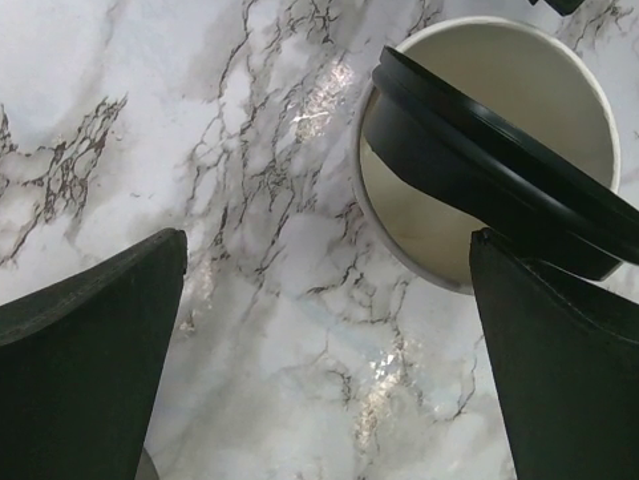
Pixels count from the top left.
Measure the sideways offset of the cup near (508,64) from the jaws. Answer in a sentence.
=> The left/right gap between the gripper fingers and the cup near (508,64) measures 61 millimetres to the right.
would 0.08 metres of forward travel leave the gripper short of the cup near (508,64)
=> No
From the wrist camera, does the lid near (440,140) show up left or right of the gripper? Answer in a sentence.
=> Horizontally, the lid near (440,140) is offset from the gripper to the right.
